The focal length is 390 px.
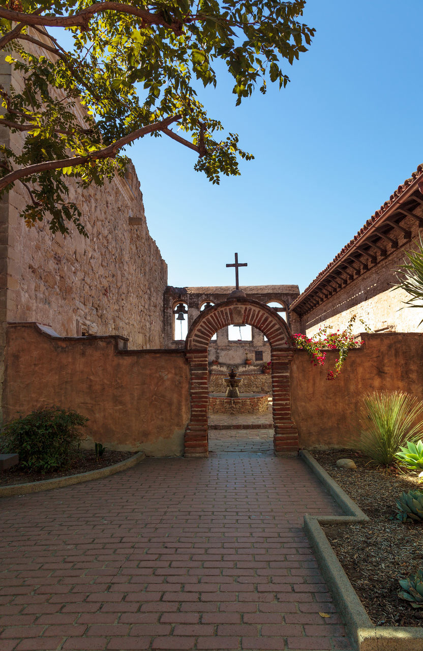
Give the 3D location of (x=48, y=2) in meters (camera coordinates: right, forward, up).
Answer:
(-1.57, 3.79, 3.11)

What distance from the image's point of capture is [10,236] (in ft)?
21.8

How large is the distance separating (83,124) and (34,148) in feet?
17.7

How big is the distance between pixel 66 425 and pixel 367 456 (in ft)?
16.4

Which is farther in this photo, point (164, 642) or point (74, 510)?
point (74, 510)

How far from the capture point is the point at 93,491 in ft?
17.2

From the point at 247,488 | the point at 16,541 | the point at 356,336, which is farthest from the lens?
the point at 356,336

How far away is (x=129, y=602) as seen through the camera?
2.67m

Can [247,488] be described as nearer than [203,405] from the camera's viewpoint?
Yes

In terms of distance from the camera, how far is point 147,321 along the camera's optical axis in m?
18.1

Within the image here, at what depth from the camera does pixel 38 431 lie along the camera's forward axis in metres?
5.98

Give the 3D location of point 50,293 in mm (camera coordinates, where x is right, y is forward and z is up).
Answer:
(-3298, 8031, 660)

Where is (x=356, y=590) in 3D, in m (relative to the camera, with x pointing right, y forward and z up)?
(0.99, 2.68, -1.81)

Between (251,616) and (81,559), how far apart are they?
1.58 metres

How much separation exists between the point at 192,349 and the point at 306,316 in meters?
13.1

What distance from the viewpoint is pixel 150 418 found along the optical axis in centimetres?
731

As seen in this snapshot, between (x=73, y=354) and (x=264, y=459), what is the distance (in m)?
3.98

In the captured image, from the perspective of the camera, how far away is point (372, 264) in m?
10.3

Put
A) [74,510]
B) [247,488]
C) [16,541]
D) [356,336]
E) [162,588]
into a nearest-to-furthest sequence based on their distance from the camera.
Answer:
[162,588], [16,541], [74,510], [247,488], [356,336]

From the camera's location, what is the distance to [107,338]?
736 cm

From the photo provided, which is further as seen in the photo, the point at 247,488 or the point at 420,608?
the point at 247,488

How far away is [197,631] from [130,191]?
1429 cm

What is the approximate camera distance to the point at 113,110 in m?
6.37
